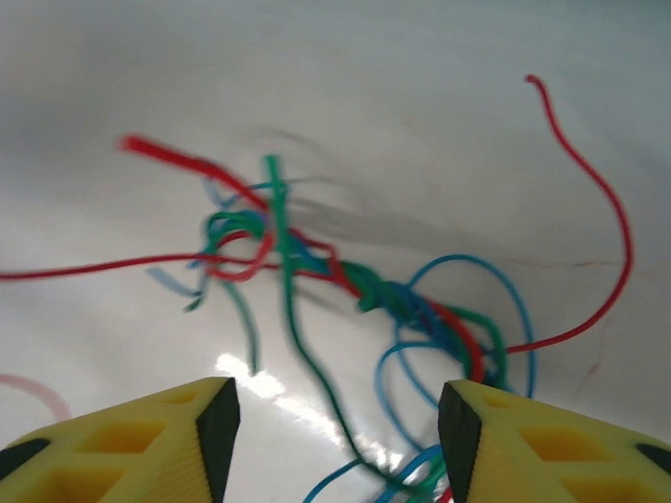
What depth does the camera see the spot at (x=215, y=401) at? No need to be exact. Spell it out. Seventy-nine millimetres
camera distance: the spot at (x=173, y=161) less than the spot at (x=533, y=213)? No
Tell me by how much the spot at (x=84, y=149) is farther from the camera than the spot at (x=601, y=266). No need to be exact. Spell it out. Seventy-nine millimetres
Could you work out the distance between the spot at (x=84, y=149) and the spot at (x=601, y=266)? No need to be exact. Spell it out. Two hundred thirty-nine millimetres
